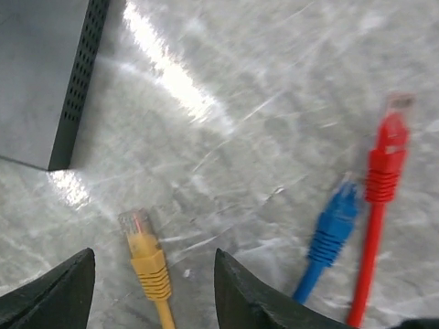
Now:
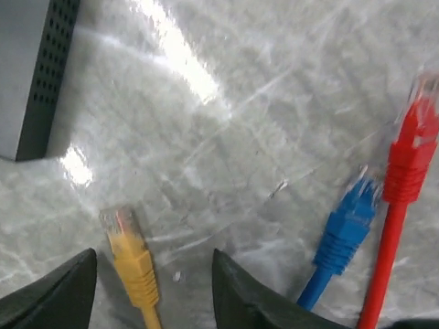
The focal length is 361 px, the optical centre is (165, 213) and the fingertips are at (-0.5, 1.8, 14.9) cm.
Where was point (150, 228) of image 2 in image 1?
[162, 230]
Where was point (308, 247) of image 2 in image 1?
[302, 244]
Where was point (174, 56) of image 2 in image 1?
[182, 80]
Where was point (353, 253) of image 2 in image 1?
[341, 248]
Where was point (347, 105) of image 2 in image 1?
[332, 120]
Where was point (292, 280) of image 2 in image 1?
[289, 274]
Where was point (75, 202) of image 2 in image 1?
[95, 208]
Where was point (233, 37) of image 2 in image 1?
[232, 64]
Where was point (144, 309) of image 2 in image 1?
[157, 303]
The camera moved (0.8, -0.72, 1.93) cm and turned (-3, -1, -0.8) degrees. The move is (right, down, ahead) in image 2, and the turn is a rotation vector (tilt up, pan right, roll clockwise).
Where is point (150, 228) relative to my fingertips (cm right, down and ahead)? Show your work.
In image 1: (162, 230)
Lens distortion: small
Without the rotation = (162, 230) rotated by (3, 1, 0.8) degrees = (168, 211)
Disparity in x = 168 - 150 = 18 px
Pixels from centre = 168 - 165 = 3 px
Depth = (focal length * move right - pixels from centre * move ahead) / disparity = (361 * 0.8 - 3 * 1.93) / 18 = (288.8 - 5.79) / 18 = 283.01 / 18 = 15.7 cm
Right of the camera = (x - centre x) * depth / focal length = (150 - 165) * 15.7 / 361 = -0.7 cm
Down from the camera = (y - centre y) * depth / focal length = (228 - 213) * 15.7 / 361 = 0.7 cm
From the fingertips = (right, down, depth) - fingertips = (-0.7, 0.7, 15.7) - (-0.5, 1.8, 14.9) = (-0.2, -1.1, 0.8) cm
Would closing now pinch that exact spot? maybe
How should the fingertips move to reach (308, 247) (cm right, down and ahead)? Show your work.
In image 1: (302, 244)
Lens distortion: small
Without the rotation = (302, 244) rotated by (3, 1, 0.8) degrees = (308, 227)
Disparity in y = 227 - 247 = -20 px
Pixels from centre = 227 - 213 = 14 px
Depth = (focal length * move down - pixels from centre * move ahead) / disparity = (361 * (-0.72) - 14 * 1.93) / (-20) = (-259.92 - 27.02) / (-20) = -286.94 / (-20) = 14.3 cm
Right of the camera = (x - centre x) * depth / focal length = (308 - 165) * 14.3 / 361 = 5.7 cm
Down from the camera = (y - centre y) * depth / focal length = (247 - 213) * 14.3 / 361 = 1.3 cm
From the fingertips = (right, down, depth) - fingertips = (5.7, 1.3, 14.3) - (-0.5, 1.8, 14.9) = (6.2, -0.5, -0.6) cm
Would closing now pinch that exact spot? no
